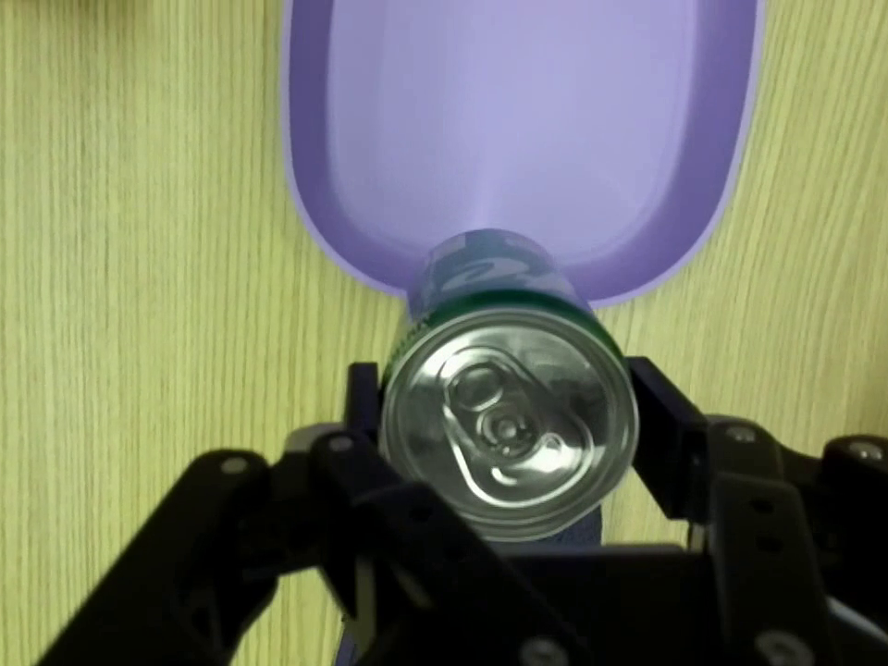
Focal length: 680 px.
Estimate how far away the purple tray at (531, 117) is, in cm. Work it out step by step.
Actual size ≈ 18.2 cm
Edges: (285, 153), (740, 153)
Apparent size = 740 - 285 = 455 px
Depth = focal length × actual size / apparent size = 680 × 18.2 / 455 = 27.2 cm
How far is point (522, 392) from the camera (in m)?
0.145
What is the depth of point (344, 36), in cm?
28.8
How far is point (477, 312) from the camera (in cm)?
14.3
